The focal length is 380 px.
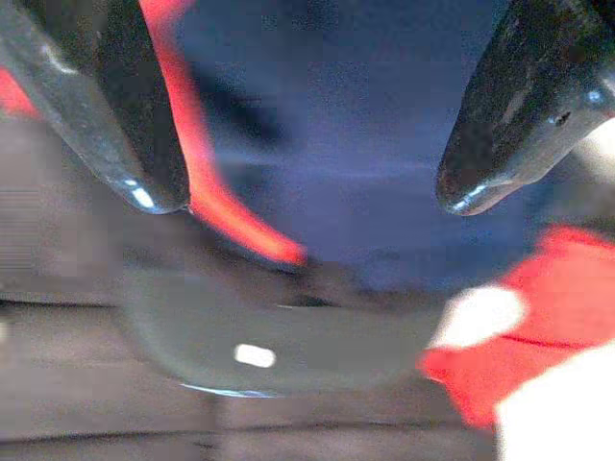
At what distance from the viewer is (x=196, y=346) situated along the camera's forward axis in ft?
1.327

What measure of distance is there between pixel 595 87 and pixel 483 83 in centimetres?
2.4

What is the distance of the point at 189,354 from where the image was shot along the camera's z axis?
404mm

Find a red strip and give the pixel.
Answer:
(225, 217)

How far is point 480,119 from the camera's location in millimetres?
80

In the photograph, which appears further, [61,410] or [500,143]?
[61,410]

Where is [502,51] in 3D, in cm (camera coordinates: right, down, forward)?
(3.7, -3.4, 7.2)

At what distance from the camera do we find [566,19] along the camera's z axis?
0.059 m

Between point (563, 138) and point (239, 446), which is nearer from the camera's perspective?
point (563, 138)

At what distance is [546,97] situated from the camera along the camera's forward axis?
2.47 inches

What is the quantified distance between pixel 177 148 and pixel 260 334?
13.82 inches

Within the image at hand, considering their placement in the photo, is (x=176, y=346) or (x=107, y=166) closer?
(x=107, y=166)

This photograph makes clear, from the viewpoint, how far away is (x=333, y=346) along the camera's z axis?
0.443 meters

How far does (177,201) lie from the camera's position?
0.313 feet

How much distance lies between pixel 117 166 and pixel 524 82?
7.5 cm

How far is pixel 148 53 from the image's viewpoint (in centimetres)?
7.4

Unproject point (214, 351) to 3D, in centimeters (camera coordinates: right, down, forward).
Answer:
(-9.8, 12.6, 41.1)
